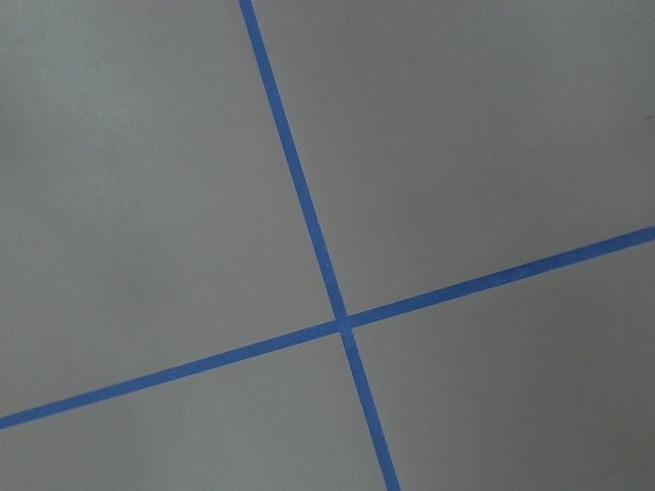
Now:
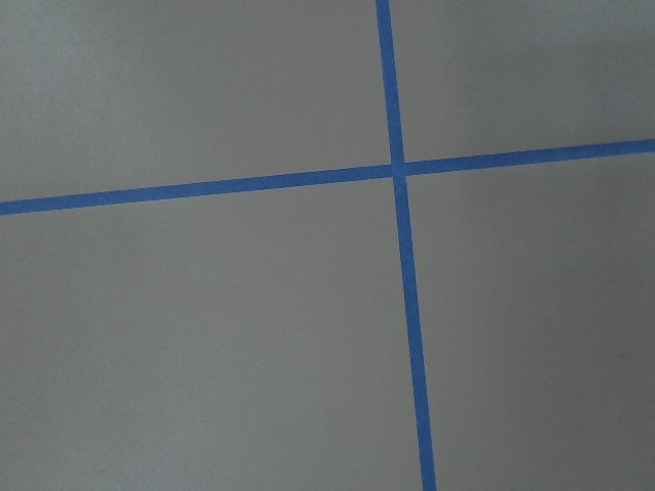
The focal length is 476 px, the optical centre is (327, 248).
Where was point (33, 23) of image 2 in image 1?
[13, 255]
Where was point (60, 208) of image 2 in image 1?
[63, 410]
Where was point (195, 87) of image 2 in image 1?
[152, 284]
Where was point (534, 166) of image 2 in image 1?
[472, 296]
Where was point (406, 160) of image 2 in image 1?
[349, 313]
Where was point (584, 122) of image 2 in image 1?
[513, 243]
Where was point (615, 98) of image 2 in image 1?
[539, 213]
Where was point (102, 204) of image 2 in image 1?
[96, 401]
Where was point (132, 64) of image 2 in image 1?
[97, 275]
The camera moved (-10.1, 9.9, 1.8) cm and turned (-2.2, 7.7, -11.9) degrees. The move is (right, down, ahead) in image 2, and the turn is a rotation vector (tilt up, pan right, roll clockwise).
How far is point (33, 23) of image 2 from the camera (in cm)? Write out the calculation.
In image 1: (13, 255)
Lens distortion: small
Corrected for the turn = (13, 255) rotated by (2.2, -7.7, 11.9) degrees = (-81, 157)
Parallax in y = 157 − 23 = 134 px
Pixels from centre = 157 − 248 = -91 px
Depth = (focal length × move down − pixels from centre × move ahead) / parallax = (476 × 9.9 − (-91) × 1.8) / 134 = (4712.4 − (-163.8)) / 134 = 4876.2 / 134 = 36.4 cm
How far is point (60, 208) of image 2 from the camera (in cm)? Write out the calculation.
In image 1: (63, 410)
Lens distortion: small
Corrected for the turn = (63, 410) rotated by (2.2, -7.7, 11.9) degrees = (-54, 335)
Parallax in y = 335 − 208 = 127 px
Pixels from centre = 335 − 248 = 87 px
Depth = (focal length × move down − pixels from centre × move ahead) / parallax = (476 × 9.9 − 87 × 1.8) / 127 = (4712.4 − 156.6) / 127 = 4555.8 / 127 = 35.9 cm
